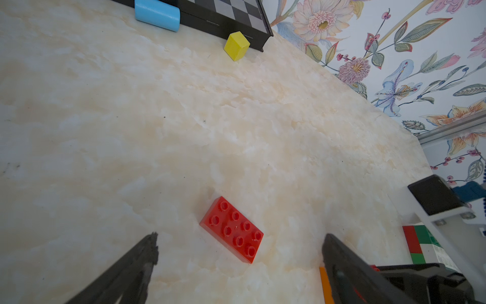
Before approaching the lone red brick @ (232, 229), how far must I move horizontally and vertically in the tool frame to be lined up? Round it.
left: 0.01 m, down: 0.06 m
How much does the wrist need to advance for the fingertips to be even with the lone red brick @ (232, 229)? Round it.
0.06 m
